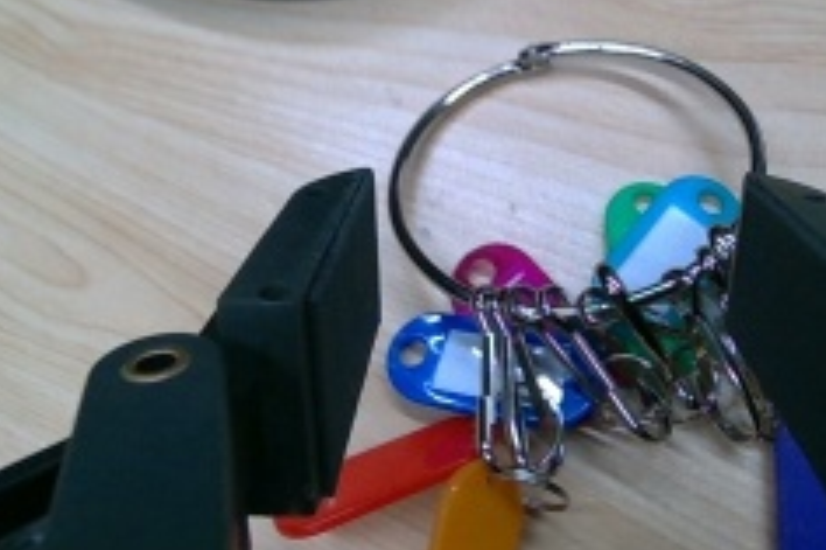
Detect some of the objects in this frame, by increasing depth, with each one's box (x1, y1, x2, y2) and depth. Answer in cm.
orange key tag: [273, 417, 480, 539], 15.7 cm
blue key tag: [385, 312, 595, 424], 16.9 cm
blue key tag: [609, 175, 742, 287], 17.8 cm
purple key tag: [452, 242, 553, 315], 18.0 cm

